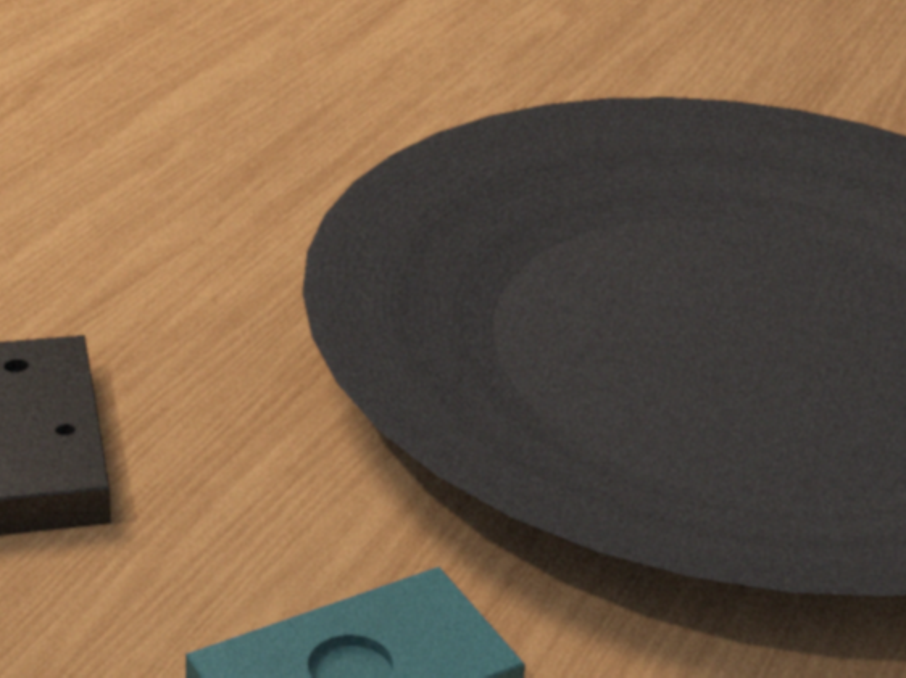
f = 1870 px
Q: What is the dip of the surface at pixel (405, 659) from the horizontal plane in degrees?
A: 0
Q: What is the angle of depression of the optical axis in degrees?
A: 33
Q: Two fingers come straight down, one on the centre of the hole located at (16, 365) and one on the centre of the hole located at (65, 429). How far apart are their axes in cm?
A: 3.1
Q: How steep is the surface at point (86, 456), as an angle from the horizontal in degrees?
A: 0
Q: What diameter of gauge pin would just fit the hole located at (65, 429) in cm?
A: 0.5
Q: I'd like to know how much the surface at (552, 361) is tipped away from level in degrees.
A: 0
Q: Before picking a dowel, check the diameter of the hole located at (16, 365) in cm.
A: 0.6
